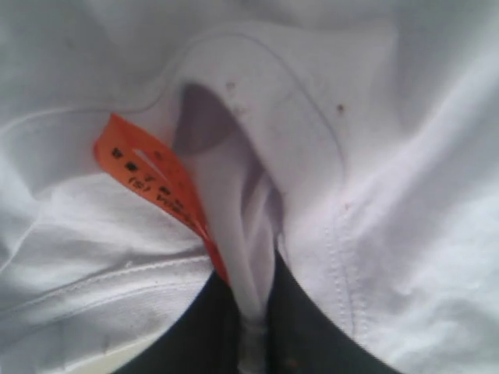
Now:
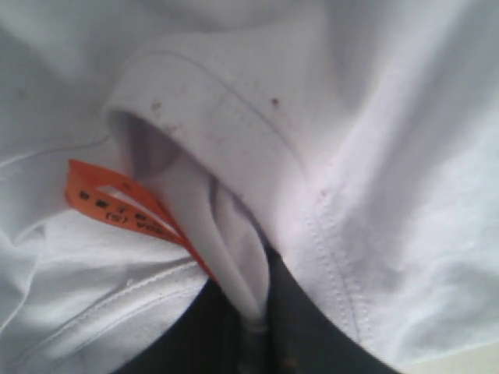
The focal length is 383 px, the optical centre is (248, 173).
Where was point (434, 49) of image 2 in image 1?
[483, 95]
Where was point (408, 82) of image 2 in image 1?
[452, 120]
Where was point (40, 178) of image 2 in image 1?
[70, 134]
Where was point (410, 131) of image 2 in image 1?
[440, 167]
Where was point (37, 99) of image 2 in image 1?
[86, 53]
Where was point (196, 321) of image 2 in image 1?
on the gripper
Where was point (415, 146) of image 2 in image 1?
[442, 182]
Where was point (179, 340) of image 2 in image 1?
on the gripper
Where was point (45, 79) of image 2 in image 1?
[100, 35]
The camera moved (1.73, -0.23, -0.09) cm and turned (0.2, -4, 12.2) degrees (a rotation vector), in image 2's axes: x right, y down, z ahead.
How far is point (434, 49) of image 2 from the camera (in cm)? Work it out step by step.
In image 1: (483, 95)
Lens distortion: small
Without the rotation = (483, 95) rotated by (-0.2, 4, -12.2) degrees = (498, 40)
Disparity in x = 498 - 434 = 64 px
Pixels from centre = 498 - 248 = 250 px
Depth = (focal length · move right - pixels from centre · move ahead) / disparity = (383 · 1.73 - 250 · (-0.09)) / 64 = (662.59 - (-22.5)) / 64 = 685.09 / 64 = 10.7 cm
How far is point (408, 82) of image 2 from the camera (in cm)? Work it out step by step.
In image 1: (452, 120)
Lens distortion: small
Without the rotation = (452, 120) rotated by (-0.2, 4, -12.2) degrees = (471, 73)
Disparity in x = 471 - 408 = 63 px
Pixels from centre = 471 - 248 = 223 px
Depth = (focal length · move right - pixels from centre · move ahead) / disparity = (383 · 1.73 - 223 · (-0.09)) / 63 = (662.59 - (-20.07)) / 63 = 682.66 / 63 = 10.8 cm
